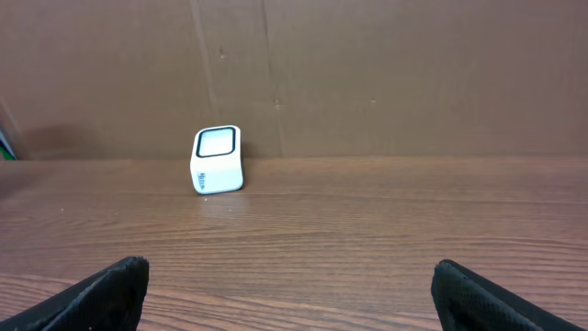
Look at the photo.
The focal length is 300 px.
**What's the distance to the surface at <319, 253> from the camera position?
Options: 37 cm | 21 cm | 117 cm | 66 cm**
37 cm

**Is the surface at <558, 39> nearer the camera than the surface at <273, 249>, or is it the reverse?
Options: the surface at <558, 39> | the surface at <273, 249>**
the surface at <273, 249>

**Along the viewing direction, how far away is the surface at <518, 301>?
Options: 13 cm | 7 cm**
7 cm

**What is the true 3D distance from the surface at <558, 39> to the surface at <341, 101>?
Options: 20 cm | 35 cm | 11 cm**
35 cm

